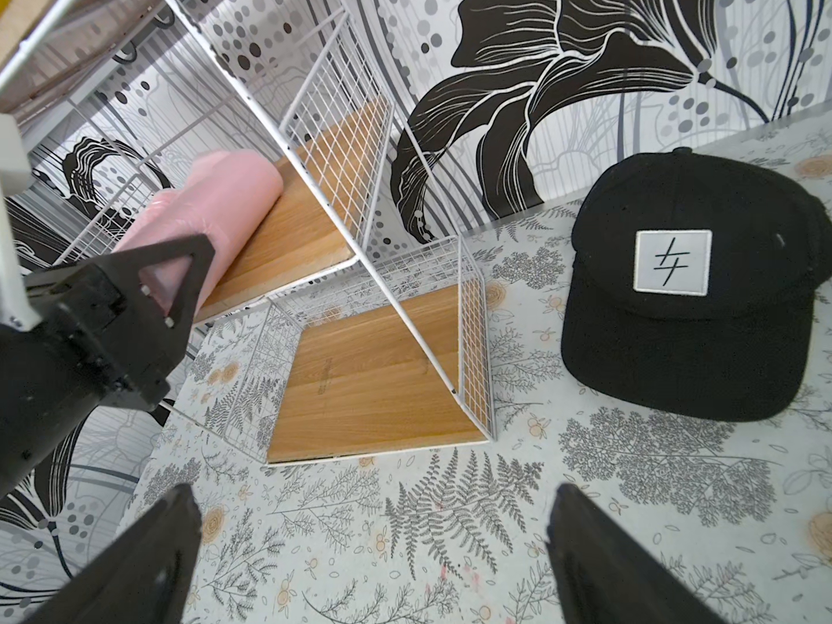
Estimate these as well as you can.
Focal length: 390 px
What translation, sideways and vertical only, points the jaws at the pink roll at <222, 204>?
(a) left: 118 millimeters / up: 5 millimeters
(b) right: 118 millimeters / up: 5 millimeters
a
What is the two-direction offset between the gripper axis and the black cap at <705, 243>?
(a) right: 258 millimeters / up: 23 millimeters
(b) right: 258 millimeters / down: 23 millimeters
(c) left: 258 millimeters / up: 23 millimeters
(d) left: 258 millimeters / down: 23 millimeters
b
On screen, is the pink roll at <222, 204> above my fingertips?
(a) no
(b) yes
b
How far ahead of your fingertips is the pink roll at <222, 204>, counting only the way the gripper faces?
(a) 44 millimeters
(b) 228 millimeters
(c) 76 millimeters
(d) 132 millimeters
b
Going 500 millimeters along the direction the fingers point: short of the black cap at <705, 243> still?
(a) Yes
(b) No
b
